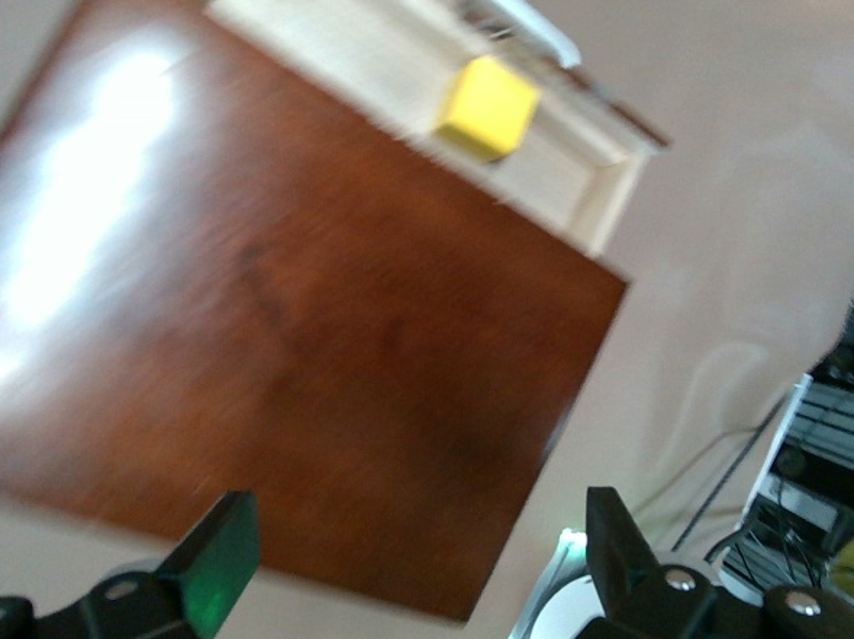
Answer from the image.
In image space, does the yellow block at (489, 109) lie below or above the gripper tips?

above

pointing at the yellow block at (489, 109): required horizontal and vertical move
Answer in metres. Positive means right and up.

[0.032, 0.171]

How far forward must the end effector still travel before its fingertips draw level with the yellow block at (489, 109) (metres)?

0.234

